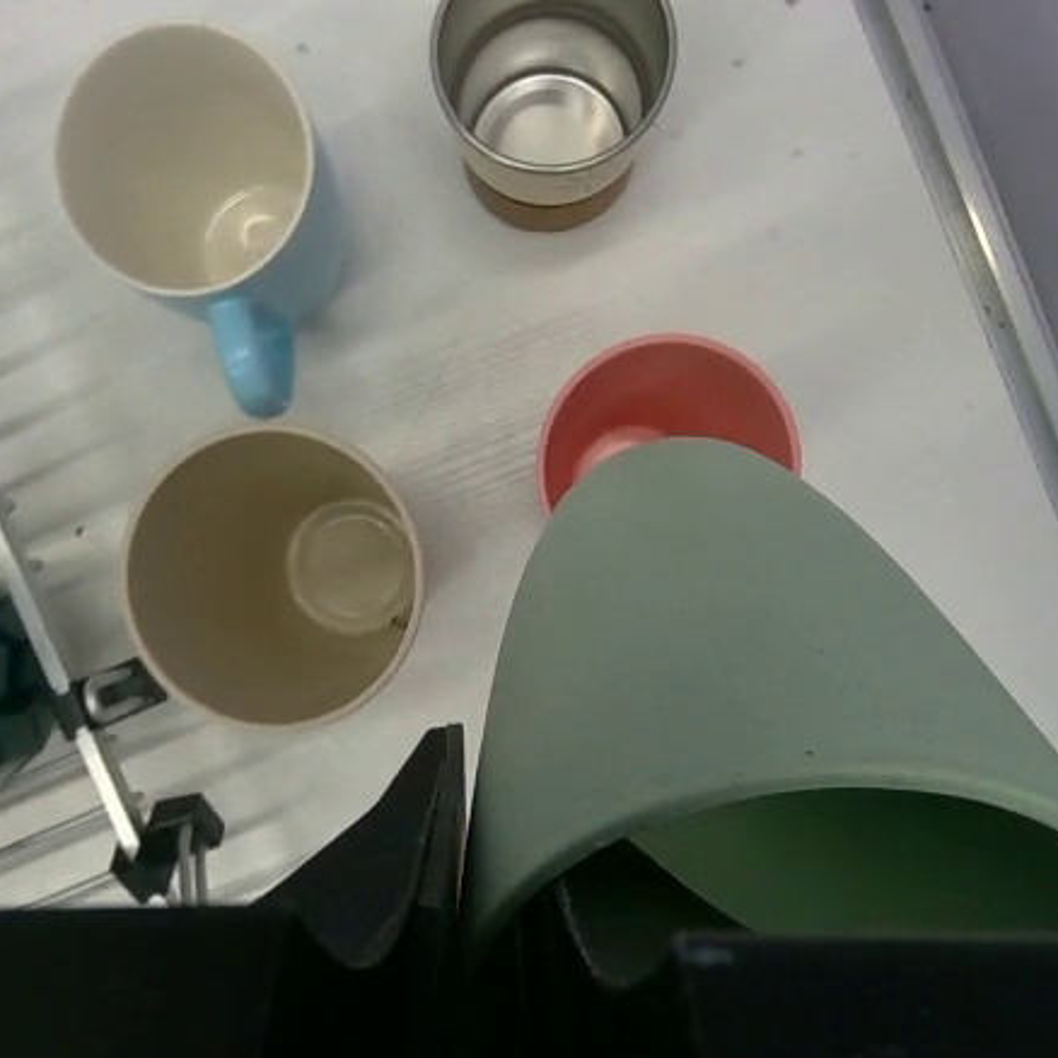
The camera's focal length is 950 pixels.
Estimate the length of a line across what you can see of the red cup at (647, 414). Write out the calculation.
Physical size: about 7.1 cm
Endpoints: (544, 430), (780, 395)
Size in pixels = sqrt((780 - 544)^2 + (430 - 395)^2) = 239 px
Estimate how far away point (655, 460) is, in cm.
14.6
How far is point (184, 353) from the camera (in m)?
0.388
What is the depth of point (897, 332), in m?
0.382
